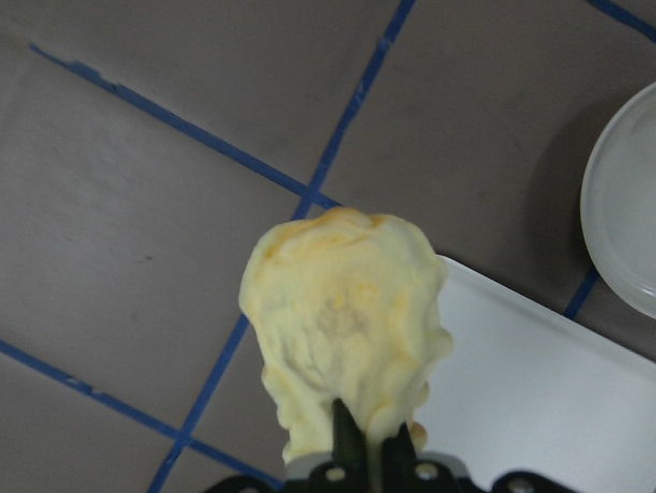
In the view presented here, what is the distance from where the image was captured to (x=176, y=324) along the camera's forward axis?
0.43 metres

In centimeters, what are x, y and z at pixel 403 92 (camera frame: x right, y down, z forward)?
(6.0, -12.2, 40.1)

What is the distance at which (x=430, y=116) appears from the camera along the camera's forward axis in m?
0.40

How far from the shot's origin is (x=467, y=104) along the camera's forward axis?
15.81 inches

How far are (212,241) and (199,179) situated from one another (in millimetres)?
51

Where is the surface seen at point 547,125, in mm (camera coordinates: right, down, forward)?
(175, -97, 403)

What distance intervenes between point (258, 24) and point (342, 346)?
12.59 inches

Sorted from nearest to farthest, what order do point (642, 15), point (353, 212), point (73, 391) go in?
point (353, 212) < point (642, 15) < point (73, 391)

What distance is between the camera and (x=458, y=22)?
1.293 feet

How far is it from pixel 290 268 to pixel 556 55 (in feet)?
1.10

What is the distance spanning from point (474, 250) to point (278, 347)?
284 millimetres

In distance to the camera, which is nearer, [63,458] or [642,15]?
[642,15]

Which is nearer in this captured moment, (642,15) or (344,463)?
(344,463)

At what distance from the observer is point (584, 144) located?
1.326 feet

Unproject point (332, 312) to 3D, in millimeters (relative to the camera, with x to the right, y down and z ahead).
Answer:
(2, 21, 162)

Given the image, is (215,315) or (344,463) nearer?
(344,463)

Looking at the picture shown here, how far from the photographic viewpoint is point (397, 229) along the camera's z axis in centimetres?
16.8

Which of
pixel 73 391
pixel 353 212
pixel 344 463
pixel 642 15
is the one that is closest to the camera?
pixel 344 463

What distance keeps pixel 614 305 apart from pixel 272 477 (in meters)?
0.33

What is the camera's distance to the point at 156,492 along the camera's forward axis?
1.457 feet

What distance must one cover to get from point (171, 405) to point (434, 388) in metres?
0.23

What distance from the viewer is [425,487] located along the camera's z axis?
0.11 metres

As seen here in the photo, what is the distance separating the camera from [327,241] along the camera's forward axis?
16.9 cm
